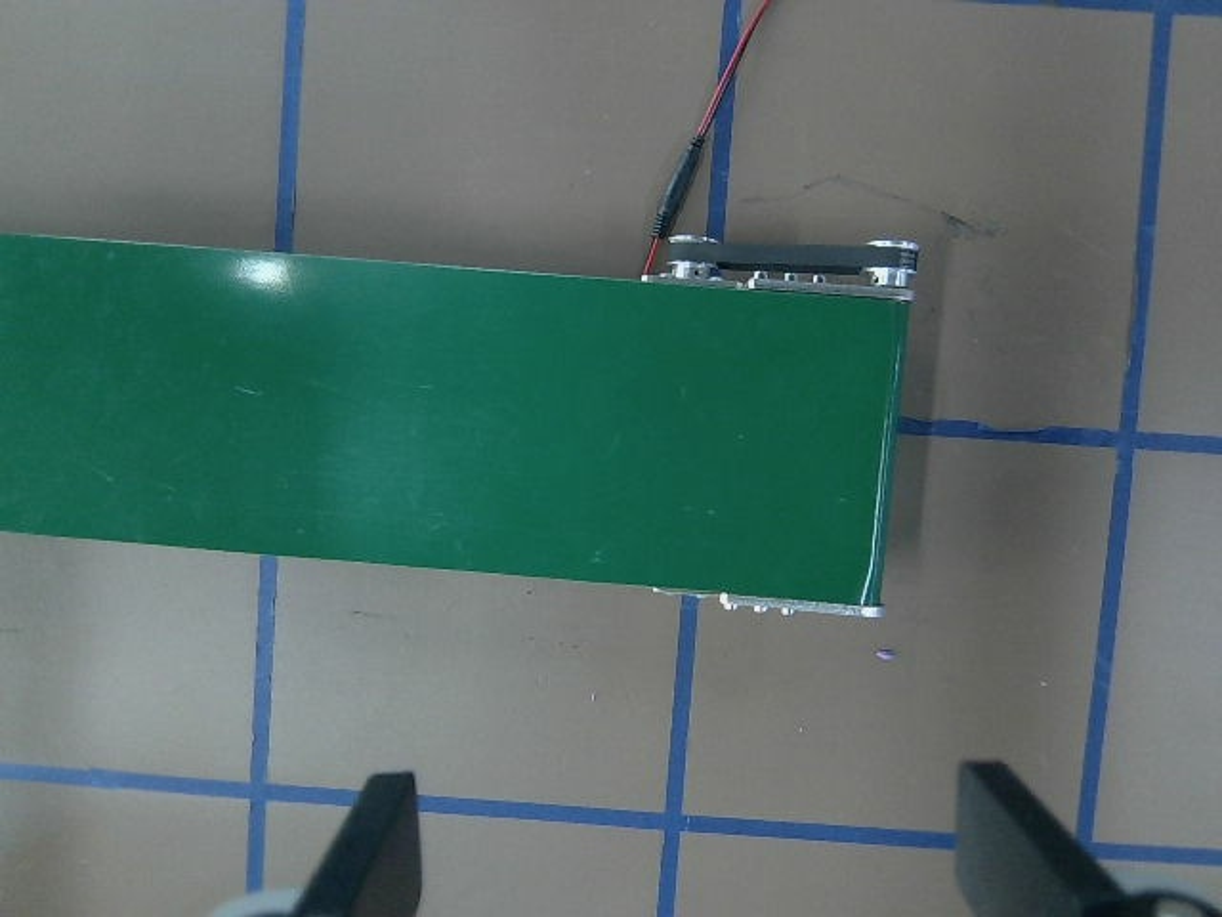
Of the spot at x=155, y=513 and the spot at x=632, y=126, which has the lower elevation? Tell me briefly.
The spot at x=632, y=126 is lower.

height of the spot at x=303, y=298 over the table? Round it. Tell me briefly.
It's 3 inches up.

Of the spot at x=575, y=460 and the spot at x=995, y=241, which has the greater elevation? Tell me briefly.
It's the spot at x=575, y=460.

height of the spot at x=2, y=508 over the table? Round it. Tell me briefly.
Its height is 3 inches.

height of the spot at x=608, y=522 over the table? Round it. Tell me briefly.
It's 3 inches up.

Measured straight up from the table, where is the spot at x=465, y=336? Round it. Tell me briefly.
Its height is 3 inches.

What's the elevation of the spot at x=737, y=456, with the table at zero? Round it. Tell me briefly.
Its height is 3 inches.

